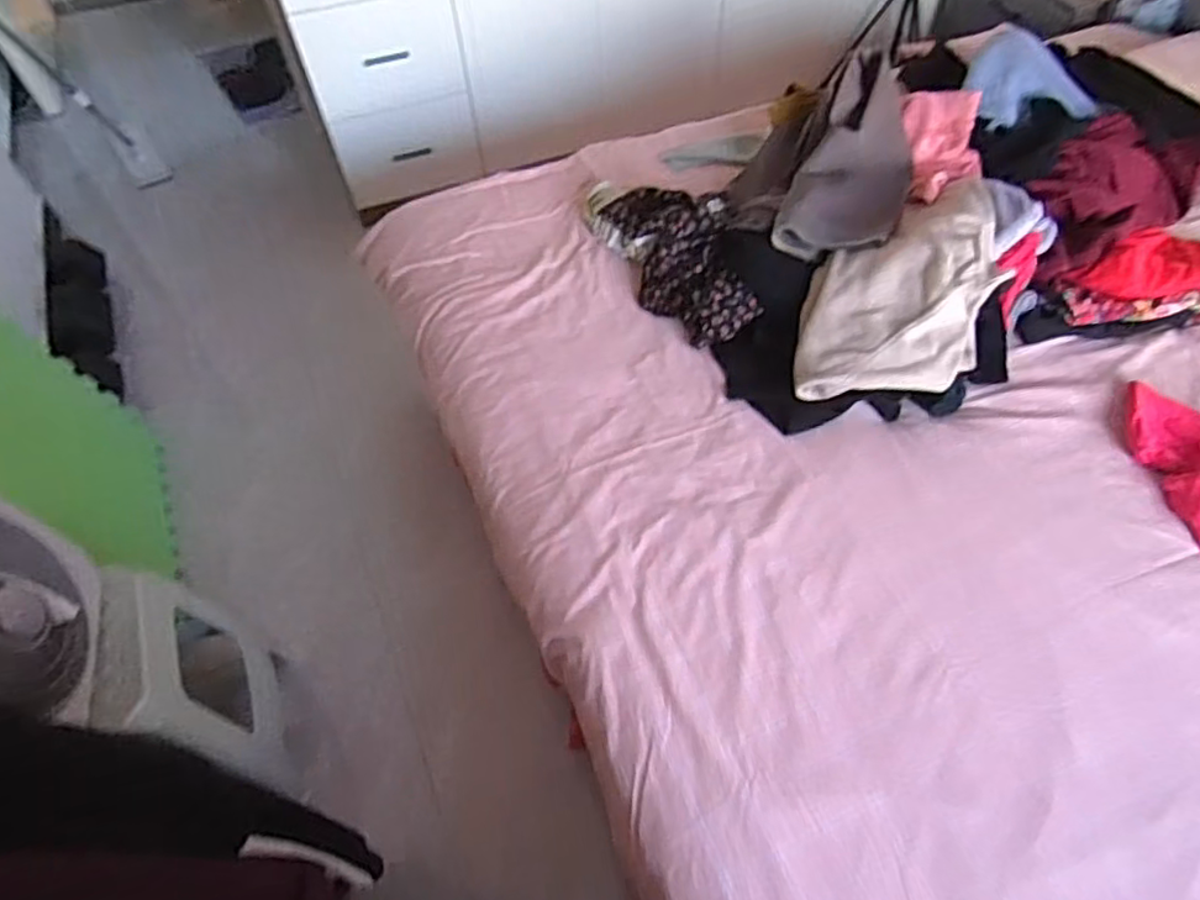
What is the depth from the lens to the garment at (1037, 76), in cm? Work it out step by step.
Edges: (964, 88), (1083, 89)
Actual size across the view ≈ 24.3 cm
Size in the image = √((1083 − 964)² + (89 − 88)²) = 119 px
Focal length ≈ 720 px
Distance from the camera = focal length × actual size / size in the image = 720 × 24.3 / 119 = 147.0 cm
